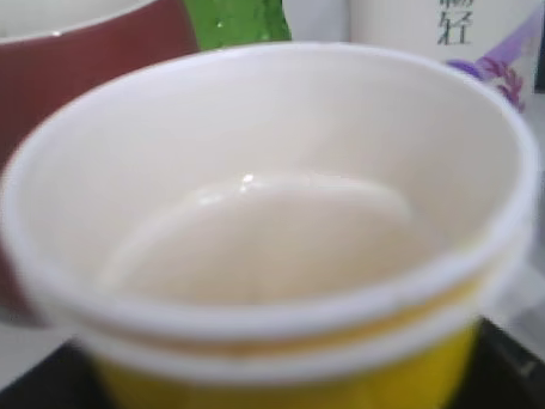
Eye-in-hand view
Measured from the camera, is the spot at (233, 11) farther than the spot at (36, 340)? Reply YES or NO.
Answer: YES
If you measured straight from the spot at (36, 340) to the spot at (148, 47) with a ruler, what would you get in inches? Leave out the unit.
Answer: 3.4
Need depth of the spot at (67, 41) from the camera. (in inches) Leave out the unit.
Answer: 5.1
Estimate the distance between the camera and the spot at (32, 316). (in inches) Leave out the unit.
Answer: 6.7
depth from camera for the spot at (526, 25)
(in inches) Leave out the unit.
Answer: 6.4
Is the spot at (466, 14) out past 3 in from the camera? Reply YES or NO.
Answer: YES
